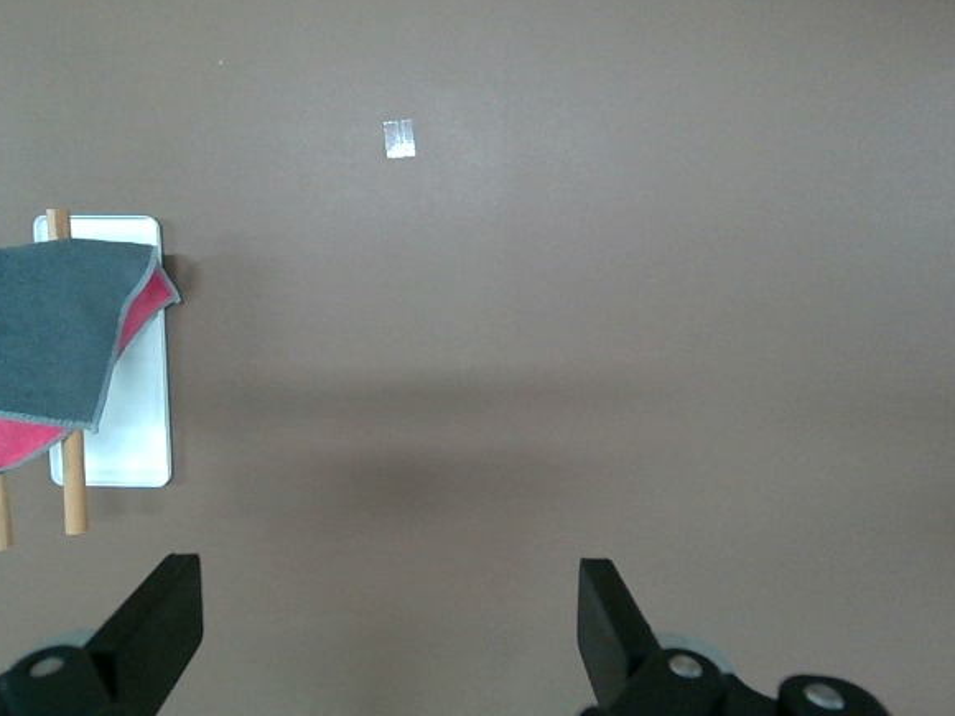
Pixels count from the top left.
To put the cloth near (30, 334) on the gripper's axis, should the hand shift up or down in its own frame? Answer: up
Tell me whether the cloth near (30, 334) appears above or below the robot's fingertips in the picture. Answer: above
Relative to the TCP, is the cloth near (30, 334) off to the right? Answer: no
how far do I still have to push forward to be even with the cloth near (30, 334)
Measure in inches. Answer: 10.8 in
